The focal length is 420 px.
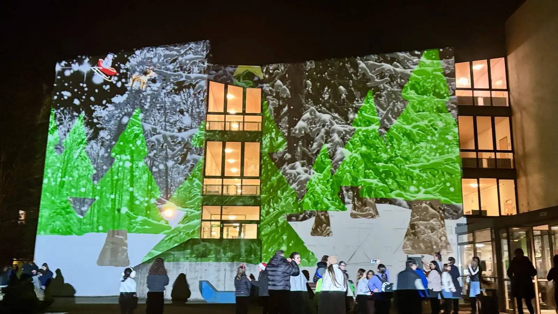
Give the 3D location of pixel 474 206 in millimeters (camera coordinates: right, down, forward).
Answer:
(7328, 1853, 15906)

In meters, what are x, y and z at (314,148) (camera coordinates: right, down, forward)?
(1.12, -0.27, 13.52)

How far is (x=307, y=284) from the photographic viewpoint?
425 inches

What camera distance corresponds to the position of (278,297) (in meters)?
8.46

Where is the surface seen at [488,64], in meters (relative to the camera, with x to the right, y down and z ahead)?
(8.32, -3.70, 16.86)

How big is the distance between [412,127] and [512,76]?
5.63 metres

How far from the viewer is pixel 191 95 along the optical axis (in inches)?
558

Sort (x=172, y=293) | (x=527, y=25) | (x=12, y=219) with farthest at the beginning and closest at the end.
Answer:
(x=12, y=219), (x=527, y=25), (x=172, y=293)

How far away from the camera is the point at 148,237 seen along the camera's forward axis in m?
13.2

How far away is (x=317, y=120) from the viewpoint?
540 inches

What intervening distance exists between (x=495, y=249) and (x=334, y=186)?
4792mm

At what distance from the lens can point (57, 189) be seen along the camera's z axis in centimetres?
1368

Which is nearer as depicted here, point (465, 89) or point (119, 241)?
point (119, 241)

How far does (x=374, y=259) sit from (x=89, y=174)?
9.37 meters

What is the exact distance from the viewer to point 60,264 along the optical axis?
13141mm

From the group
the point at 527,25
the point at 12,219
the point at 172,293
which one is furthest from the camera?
the point at 12,219

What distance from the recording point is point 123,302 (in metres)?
9.43

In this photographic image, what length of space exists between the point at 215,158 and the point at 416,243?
8.41 m

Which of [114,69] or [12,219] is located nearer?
[114,69]

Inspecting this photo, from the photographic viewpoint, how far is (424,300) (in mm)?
10039

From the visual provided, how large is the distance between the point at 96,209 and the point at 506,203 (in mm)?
14390

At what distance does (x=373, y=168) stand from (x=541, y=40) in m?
7.40
